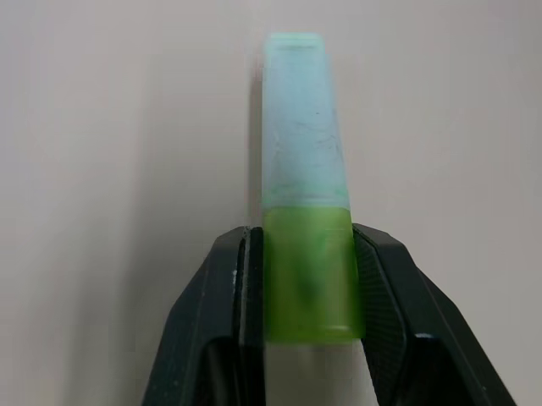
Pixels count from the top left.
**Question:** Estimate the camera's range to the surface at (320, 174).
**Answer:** 9.2 cm

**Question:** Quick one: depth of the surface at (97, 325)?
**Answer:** 9.9 cm

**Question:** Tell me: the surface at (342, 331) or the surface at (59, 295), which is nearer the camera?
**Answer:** The surface at (342, 331)

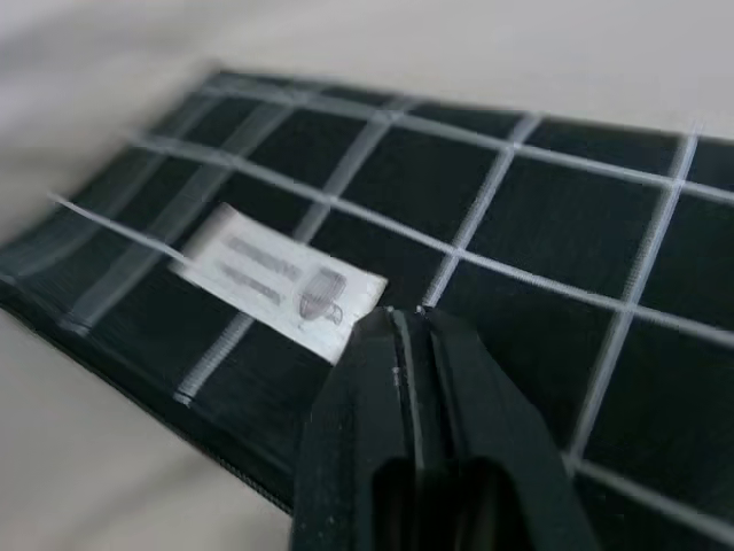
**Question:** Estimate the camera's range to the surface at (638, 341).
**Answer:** 9.3 cm

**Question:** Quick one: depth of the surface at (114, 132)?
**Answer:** 18.5 cm

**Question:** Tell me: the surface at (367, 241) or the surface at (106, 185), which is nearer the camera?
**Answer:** The surface at (367, 241)

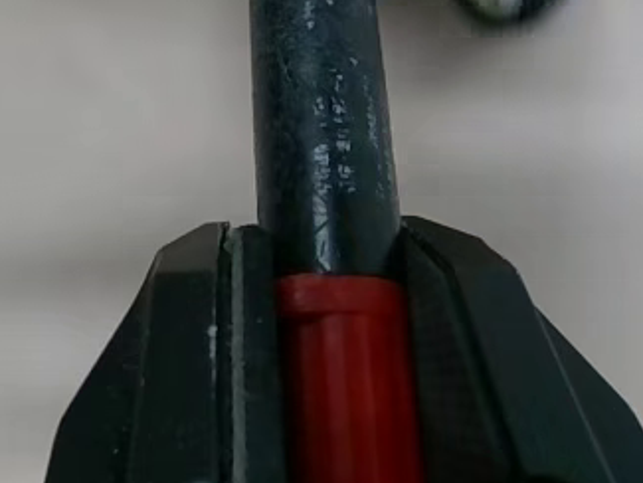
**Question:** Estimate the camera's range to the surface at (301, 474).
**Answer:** 7.5 cm

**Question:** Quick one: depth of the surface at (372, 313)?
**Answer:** 8.0 cm

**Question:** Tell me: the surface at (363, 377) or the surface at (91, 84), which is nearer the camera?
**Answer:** The surface at (363, 377)

